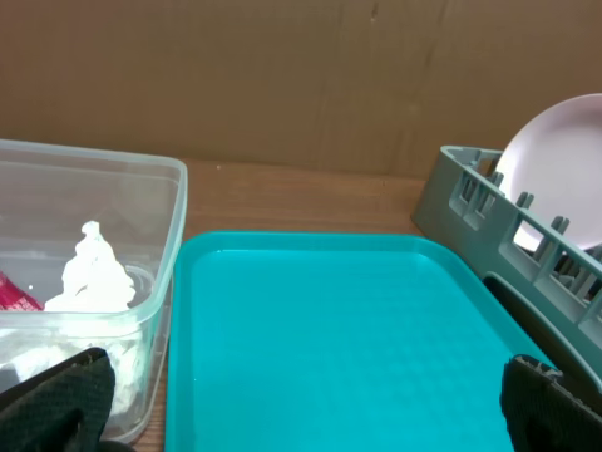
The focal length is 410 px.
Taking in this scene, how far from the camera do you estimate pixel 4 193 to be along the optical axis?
0.321m

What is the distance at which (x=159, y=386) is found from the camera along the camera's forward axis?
272 mm

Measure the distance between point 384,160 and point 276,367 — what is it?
1.430ft

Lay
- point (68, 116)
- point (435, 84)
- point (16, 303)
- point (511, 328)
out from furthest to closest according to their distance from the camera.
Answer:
point (435, 84)
point (68, 116)
point (511, 328)
point (16, 303)

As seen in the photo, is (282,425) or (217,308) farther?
(217,308)

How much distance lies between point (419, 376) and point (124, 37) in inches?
19.82

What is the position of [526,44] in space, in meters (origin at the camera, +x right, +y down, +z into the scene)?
(0.331, -0.266, 0.587)

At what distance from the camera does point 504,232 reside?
39.5 cm

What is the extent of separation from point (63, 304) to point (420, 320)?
0.932ft

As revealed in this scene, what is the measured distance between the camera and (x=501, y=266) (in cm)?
39.5

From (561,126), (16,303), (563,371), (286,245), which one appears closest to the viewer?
(16,303)

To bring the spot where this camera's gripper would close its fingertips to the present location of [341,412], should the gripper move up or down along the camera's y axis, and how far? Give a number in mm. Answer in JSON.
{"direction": "down", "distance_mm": 93}

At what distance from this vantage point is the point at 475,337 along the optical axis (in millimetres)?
362

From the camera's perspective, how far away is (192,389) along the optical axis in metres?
0.274

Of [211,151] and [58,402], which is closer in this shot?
[58,402]

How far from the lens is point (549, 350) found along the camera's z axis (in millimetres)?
340

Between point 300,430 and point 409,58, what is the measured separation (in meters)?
0.504

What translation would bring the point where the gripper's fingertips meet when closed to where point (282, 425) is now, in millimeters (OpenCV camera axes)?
(-13, 94, 166)

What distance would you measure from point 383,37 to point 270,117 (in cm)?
18.8

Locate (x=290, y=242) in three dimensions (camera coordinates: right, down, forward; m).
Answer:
(-0.011, 0.018, 0.429)

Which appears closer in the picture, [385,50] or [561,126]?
[561,126]

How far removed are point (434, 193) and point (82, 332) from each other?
0.416 meters

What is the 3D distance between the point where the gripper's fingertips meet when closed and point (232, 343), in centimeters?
23.2

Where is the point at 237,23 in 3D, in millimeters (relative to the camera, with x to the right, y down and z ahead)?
(-80, -255, 512)

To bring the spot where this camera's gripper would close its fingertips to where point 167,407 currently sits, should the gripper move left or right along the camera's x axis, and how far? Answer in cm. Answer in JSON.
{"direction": "left", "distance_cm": 8.1}

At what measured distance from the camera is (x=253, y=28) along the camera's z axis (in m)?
0.519

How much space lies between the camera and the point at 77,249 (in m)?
0.279
